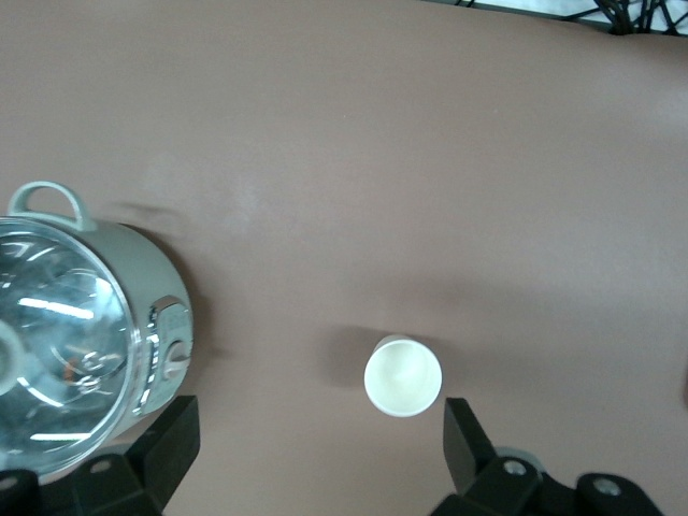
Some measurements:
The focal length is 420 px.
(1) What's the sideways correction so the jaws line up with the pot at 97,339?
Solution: 26.9 centimeters left.
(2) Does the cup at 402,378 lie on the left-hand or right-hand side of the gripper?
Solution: Right.
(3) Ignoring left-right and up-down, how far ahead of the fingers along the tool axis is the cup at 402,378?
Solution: Approximately 25.2 centimeters.
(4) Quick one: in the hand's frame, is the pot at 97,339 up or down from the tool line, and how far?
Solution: 4.9 centimeters down.
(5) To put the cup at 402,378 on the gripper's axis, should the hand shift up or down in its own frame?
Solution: Down.
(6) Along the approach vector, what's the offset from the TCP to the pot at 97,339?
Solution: Approximately 29.4 centimeters.
